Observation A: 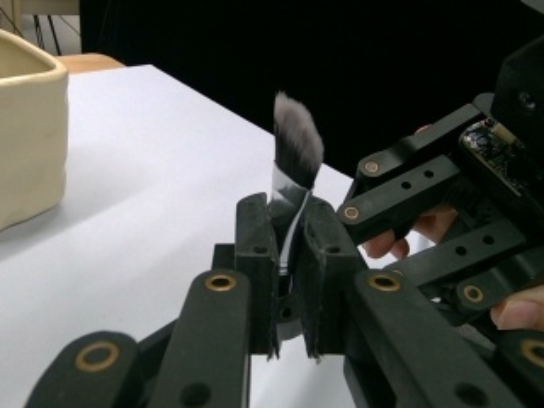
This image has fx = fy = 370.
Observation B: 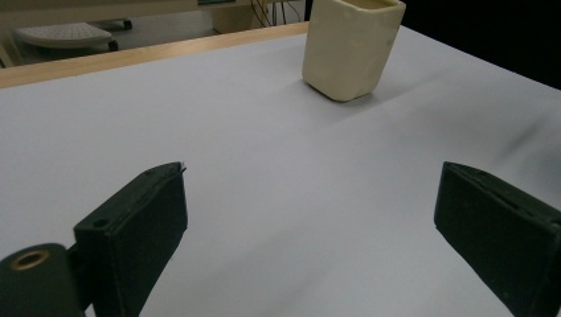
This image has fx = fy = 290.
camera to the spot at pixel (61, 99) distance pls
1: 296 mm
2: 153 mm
1: 296 mm
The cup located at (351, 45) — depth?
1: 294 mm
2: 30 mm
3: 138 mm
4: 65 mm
1: 294 mm
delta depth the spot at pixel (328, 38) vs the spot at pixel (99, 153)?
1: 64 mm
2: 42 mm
1: 64 mm
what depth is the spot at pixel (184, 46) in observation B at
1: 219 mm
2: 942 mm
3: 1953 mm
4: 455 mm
4: 455 mm
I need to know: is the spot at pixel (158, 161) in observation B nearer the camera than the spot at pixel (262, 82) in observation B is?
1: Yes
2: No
1: Yes
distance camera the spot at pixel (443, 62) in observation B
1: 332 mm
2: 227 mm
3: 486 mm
3: 486 mm
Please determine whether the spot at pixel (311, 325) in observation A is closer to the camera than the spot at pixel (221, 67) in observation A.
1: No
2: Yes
2: Yes
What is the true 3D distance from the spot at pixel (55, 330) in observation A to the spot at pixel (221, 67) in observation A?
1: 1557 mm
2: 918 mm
2: 918 mm
